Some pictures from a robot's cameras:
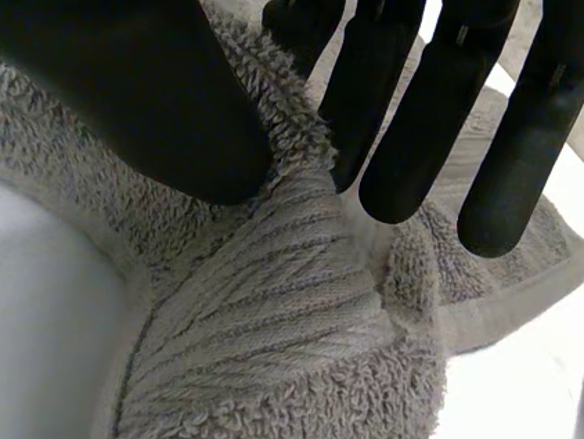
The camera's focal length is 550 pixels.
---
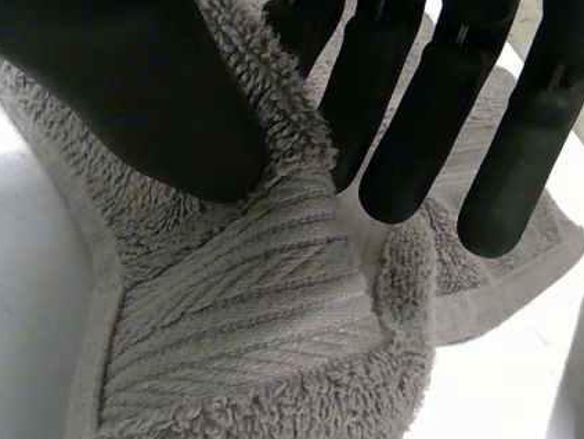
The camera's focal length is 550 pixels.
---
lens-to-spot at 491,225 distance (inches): 4.7
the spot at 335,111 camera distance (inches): 5.3
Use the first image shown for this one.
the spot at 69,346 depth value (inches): 4.6
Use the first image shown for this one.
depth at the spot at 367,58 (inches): 5.1
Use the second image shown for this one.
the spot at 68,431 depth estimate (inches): 4.2
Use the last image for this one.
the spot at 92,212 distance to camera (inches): 5.2
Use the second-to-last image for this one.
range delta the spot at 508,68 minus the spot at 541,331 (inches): 13.3
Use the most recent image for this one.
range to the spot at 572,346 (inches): 11.0
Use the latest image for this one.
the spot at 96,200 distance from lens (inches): 5.2
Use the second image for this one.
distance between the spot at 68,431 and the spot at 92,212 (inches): 2.0
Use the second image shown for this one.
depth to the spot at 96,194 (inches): 5.2
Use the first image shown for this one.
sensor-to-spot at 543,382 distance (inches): 9.0
